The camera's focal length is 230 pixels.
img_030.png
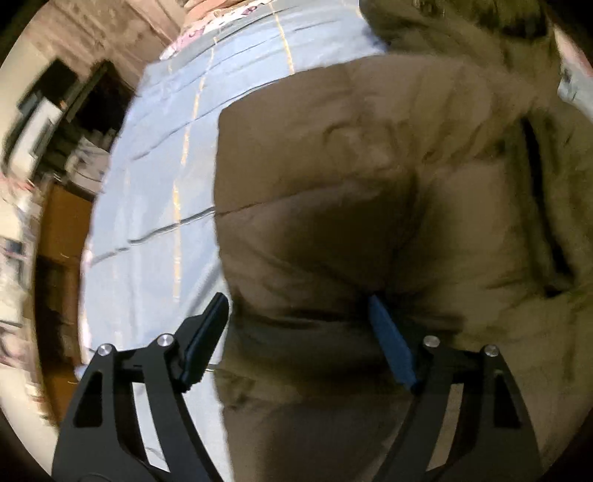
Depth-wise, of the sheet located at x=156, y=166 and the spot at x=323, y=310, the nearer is the spot at x=323, y=310.
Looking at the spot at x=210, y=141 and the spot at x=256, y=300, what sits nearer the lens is the spot at x=256, y=300.
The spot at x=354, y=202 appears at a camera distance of 109 millimetres.
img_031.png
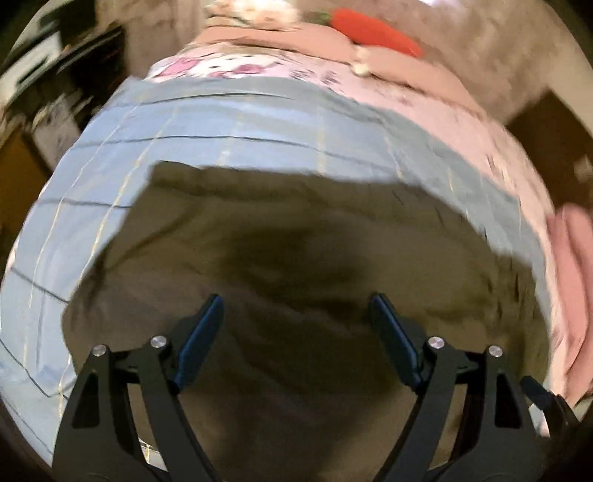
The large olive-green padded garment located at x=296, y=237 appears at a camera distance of 137 millimetres.
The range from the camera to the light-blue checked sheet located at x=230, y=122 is 386 millimetres.
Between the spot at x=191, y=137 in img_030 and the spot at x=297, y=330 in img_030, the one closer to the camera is the spot at x=297, y=330 in img_030.
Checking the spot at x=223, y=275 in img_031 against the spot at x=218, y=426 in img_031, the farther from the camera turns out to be the spot at x=223, y=275 in img_031.
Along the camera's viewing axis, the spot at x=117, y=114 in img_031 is 387 millimetres out.
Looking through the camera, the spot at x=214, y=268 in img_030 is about 195 millimetres away.
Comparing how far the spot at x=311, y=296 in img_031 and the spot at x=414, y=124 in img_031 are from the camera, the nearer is the spot at x=311, y=296 in img_031.
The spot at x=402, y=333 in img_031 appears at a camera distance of 77 millimetres.
